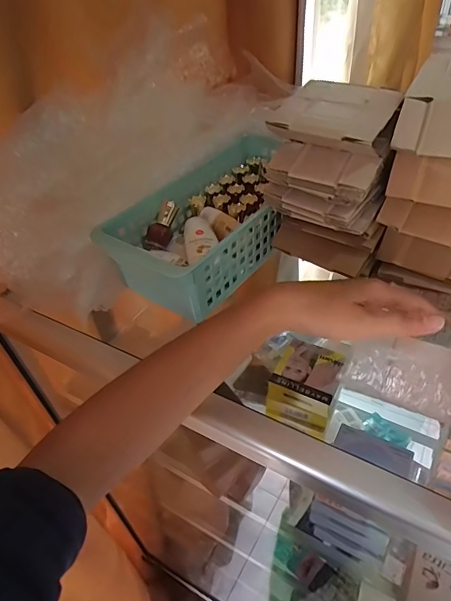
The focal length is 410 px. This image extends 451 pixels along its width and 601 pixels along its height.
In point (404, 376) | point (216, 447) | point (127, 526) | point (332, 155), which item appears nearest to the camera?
point (404, 376)

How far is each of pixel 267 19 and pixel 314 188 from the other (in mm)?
318

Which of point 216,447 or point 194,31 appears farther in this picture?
point 194,31

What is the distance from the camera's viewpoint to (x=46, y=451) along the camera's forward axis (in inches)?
11.65

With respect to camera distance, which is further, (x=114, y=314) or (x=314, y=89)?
(x=114, y=314)

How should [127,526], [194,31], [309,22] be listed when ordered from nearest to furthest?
[194,31]
[127,526]
[309,22]

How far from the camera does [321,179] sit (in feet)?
1.271

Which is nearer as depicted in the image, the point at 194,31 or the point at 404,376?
the point at 404,376

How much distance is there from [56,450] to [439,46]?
6.162ft

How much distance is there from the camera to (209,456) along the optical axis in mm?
452

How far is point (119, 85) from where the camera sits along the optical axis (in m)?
0.565

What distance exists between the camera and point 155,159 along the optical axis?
53.1 cm

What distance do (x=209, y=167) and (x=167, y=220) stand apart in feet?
0.344

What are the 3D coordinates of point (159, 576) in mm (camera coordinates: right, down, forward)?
(-181, 755, 1131)

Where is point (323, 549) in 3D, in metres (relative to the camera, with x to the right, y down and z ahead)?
(0.149, 0.376, 0.623)

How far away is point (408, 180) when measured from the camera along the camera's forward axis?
0.387 meters

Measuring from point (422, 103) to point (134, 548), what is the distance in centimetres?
115.5

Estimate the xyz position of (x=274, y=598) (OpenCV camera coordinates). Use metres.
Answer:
(0.126, 0.764, 1.058)

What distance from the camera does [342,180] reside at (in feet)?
1.247

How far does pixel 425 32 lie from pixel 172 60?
3.106 feet

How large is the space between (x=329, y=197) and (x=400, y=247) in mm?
93

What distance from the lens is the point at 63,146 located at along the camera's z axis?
50.0 cm

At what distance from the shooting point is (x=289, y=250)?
0.447 m
